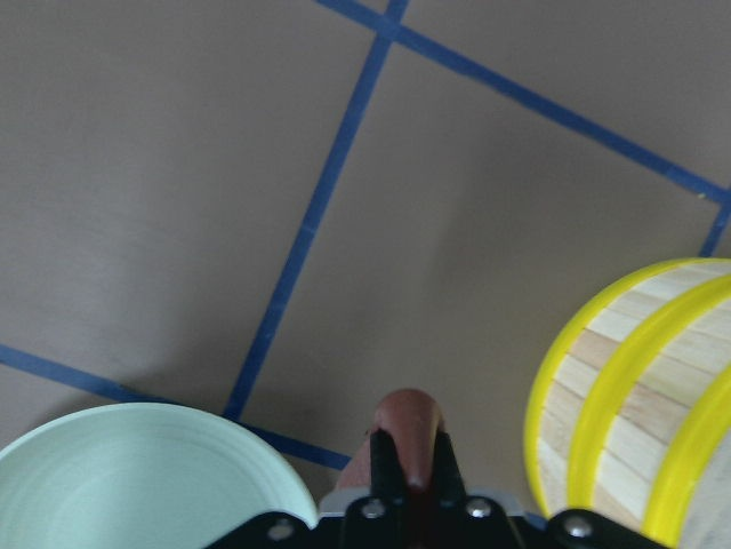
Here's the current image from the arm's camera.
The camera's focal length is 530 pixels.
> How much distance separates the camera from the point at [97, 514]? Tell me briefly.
From the lens, the point at [97, 514] is about 11.7in away.
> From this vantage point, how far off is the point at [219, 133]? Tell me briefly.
Measured from the camera, the point at [219, 133] is 11.2in away.
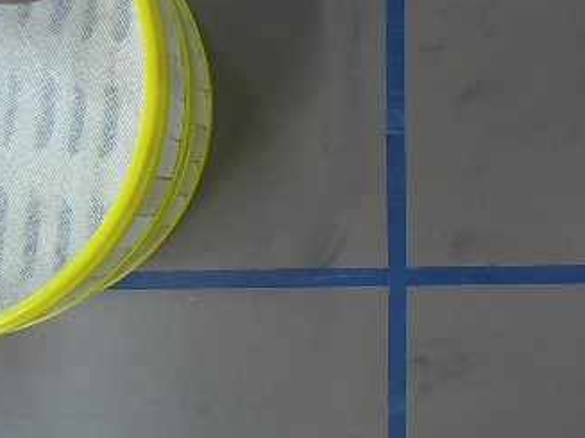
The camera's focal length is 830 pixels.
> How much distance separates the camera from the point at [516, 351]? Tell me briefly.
From the lens, the point at [516, 351] is about 17.4in away.
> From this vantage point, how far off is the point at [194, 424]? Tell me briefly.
Measured from the camera, the point at [194, 424] is 17.8in away.
